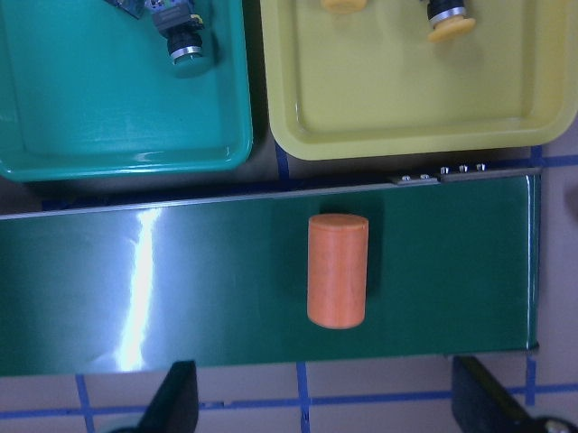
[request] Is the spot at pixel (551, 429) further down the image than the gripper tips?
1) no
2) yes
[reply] 2
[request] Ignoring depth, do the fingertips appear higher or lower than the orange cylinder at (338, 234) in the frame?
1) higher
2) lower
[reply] 2
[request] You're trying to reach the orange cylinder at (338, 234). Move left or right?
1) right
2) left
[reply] 1
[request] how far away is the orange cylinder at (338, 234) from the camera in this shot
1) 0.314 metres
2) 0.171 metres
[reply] 1
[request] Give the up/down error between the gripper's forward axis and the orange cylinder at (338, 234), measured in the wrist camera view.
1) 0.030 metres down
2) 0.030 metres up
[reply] 2
